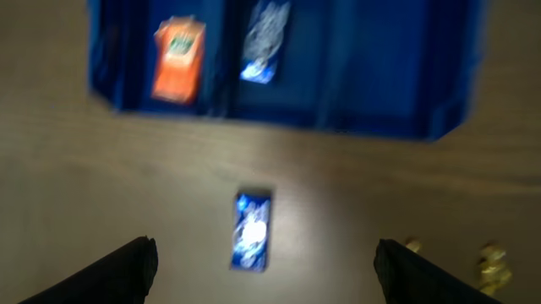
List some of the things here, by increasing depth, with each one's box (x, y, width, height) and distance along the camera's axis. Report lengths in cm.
- orange snack packet: [152, 17, 53, 88]; 24.0 cm
- blue snack packet: [240, 0, 51, 84]; 26.1 cm
- blue snack packet: [231, 193, 40, 79]; 27.4 cm
- blue plastic tray: [89, 0, 396, 140]; 27.6 cm
- gold wrapped candy: [478, 243, 34, 53]; 28.8 cm

